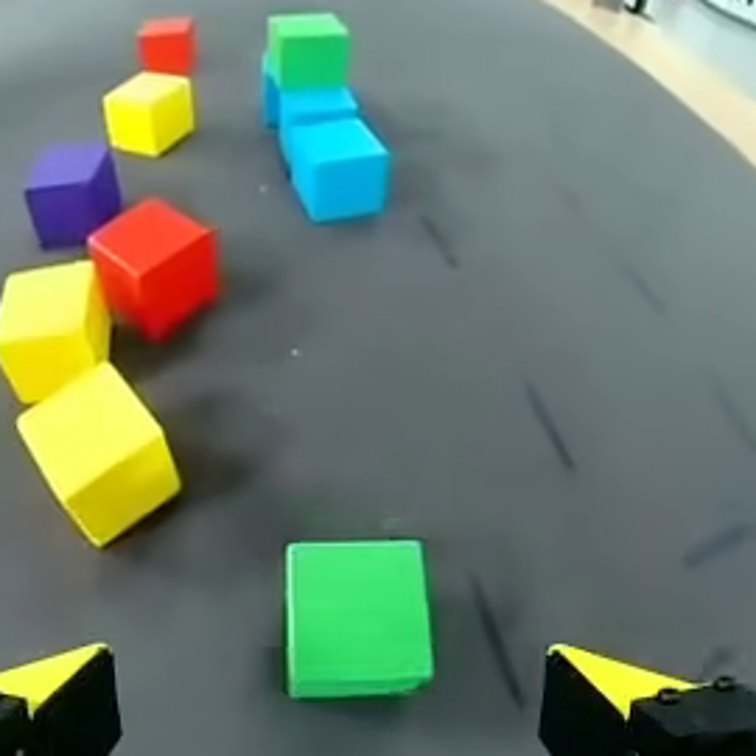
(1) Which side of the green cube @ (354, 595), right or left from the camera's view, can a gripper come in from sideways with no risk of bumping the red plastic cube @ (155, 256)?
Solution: right
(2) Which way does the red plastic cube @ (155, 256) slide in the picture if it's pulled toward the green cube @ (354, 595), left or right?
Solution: right
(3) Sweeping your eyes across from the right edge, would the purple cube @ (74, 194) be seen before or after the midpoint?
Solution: after
